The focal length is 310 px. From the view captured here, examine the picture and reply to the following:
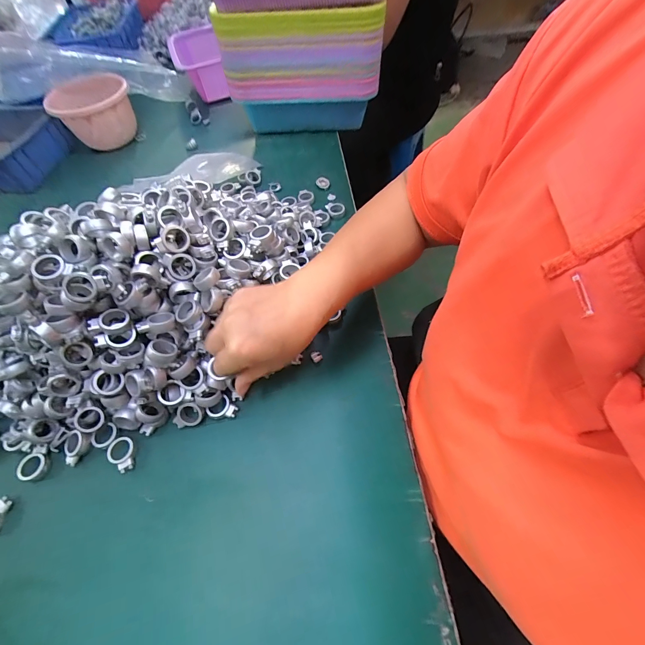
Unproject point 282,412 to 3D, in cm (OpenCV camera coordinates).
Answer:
(-4.2, 9.5, 33.0)

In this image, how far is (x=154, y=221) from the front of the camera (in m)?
0.310

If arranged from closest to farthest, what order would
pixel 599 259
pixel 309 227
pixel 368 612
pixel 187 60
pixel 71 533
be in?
pixel 599 259
pixel 368 612
pixel 71 533
pixel 309 227
pixel 187 60

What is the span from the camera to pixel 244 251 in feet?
1.112

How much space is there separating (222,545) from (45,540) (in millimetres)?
165

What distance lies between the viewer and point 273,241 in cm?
34.6

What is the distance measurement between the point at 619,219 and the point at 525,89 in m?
0.112

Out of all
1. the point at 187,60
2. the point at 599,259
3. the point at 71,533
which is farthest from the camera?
the point at 187,60

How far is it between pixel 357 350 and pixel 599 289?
254 millimetres

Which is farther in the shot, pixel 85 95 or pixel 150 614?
pixel 85 95

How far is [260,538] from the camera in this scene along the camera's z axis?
0.274 m

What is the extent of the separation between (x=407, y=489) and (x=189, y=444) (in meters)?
0.219

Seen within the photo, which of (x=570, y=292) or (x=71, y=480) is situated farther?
(x=71, y=480)

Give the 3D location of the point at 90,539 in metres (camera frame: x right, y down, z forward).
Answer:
(-0.208, 0.194, 0.281)

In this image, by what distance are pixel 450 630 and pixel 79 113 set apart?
87.8cm

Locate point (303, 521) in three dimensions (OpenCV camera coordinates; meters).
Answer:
(-0.017, 0.178, 0.281)

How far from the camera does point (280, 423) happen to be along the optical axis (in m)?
0.324

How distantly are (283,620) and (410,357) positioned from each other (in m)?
0.329

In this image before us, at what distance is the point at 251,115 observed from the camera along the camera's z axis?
0.559 meters

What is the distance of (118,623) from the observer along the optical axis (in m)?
0.247

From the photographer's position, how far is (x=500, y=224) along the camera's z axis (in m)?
0.199

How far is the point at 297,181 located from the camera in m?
0.534

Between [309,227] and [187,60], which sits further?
[187,60]
